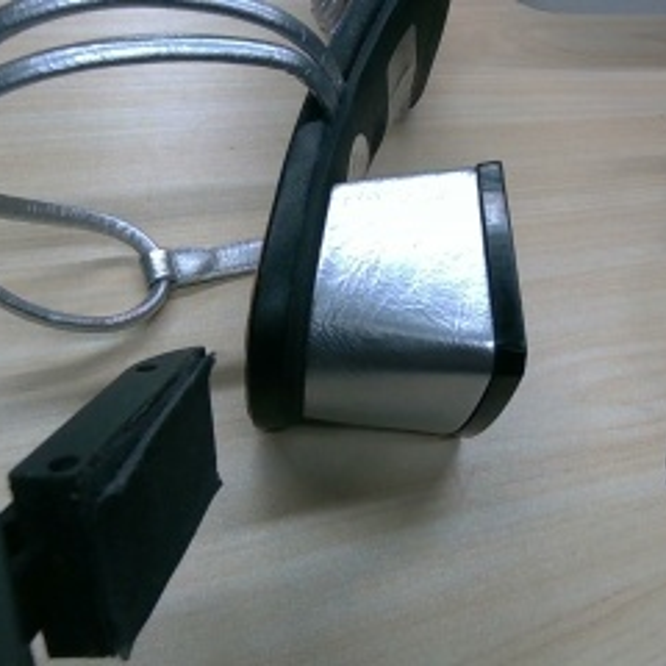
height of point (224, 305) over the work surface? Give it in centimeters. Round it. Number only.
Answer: 0
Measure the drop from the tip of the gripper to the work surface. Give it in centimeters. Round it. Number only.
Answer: 5
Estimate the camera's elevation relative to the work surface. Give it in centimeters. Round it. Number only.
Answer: 14
